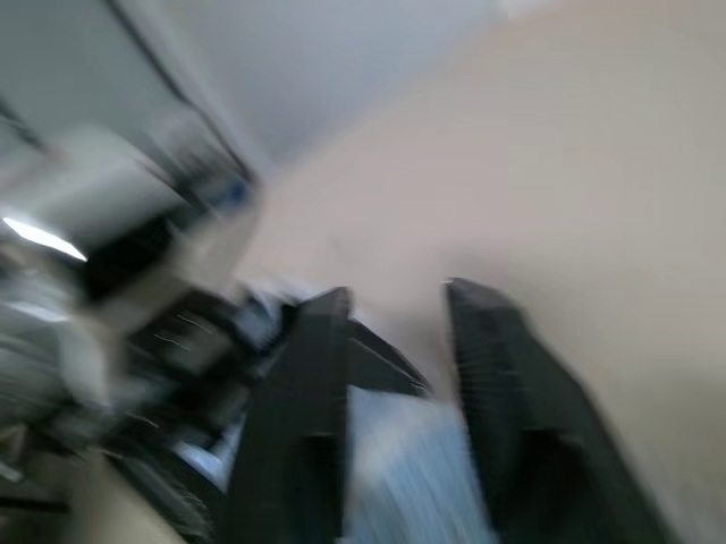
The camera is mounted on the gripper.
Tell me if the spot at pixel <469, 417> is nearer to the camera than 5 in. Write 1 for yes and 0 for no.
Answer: 1
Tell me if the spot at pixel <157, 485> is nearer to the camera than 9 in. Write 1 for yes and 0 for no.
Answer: 1
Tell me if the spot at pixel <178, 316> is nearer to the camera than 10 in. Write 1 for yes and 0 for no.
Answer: 1
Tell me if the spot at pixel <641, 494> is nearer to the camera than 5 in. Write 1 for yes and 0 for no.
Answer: 1
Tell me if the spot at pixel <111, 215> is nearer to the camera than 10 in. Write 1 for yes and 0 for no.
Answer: 1
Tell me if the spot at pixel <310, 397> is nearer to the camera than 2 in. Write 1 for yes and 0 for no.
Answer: 0
